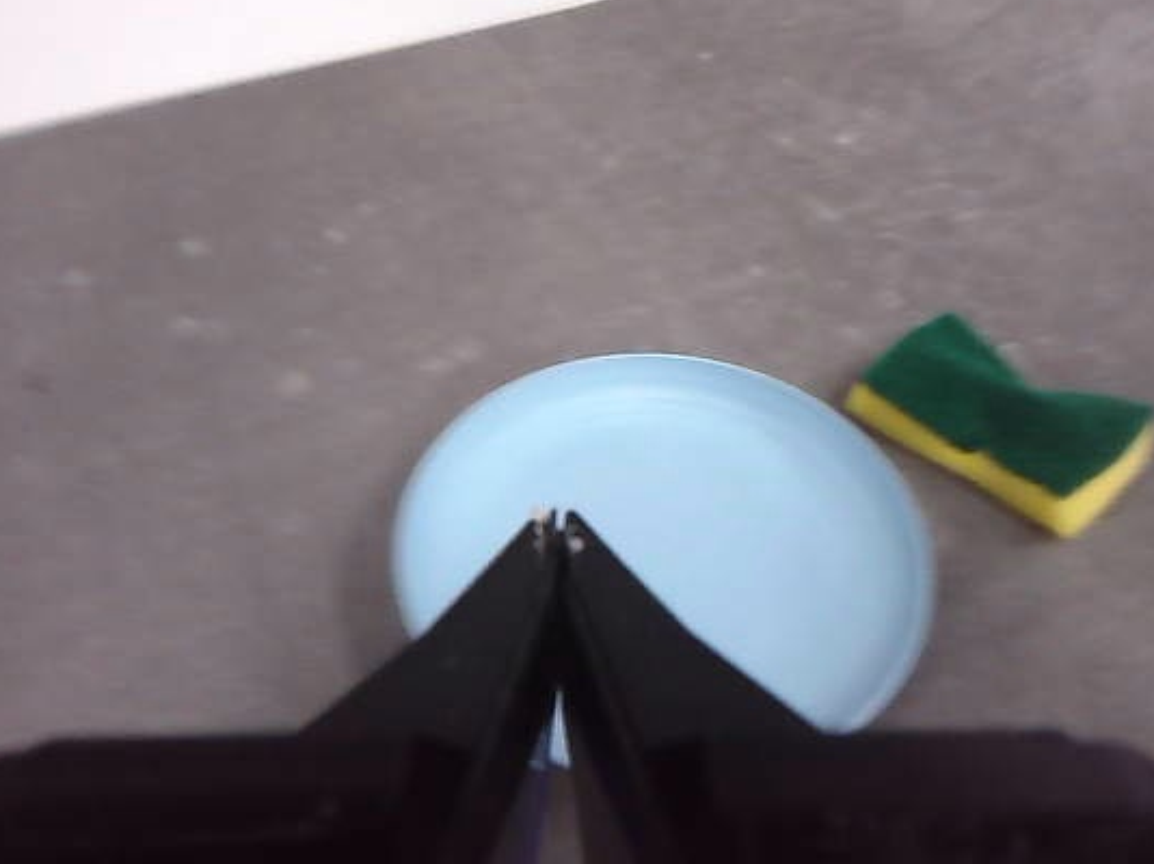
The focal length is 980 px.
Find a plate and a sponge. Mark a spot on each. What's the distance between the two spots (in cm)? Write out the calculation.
Plate: pixel (735, 491), depth: about 42.1 cm
Sponge: pixel (1055, 454), depth: about 38.7 cm
Difference in the image plane: about 12.0 cm
Depth difference = 42.1 - 38.7 = 3.4 cm
Total distance = sqrt(difference in the image plane^2 + depth difference^2) = sqrt(12.0^2 + 3.4^2) = 12.5 cm
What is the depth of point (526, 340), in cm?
51.3
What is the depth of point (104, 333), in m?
0.53
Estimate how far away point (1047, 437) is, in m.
0.39
